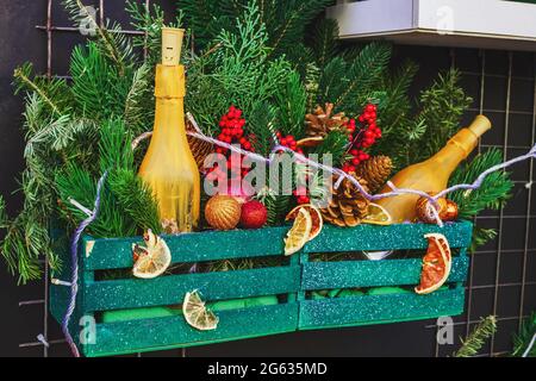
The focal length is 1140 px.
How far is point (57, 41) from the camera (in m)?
1.74
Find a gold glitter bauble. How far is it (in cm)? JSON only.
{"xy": [223, 212], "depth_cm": 159.4}
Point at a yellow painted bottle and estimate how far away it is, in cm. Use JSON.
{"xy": [173, 145], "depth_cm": 159.4}
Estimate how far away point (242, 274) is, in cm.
162.1
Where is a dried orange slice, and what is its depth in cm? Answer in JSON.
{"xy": [435, 264], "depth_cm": 172.4}
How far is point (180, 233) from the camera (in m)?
1.58
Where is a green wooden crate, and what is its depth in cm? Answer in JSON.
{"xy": [254, 283], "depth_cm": 163.0}
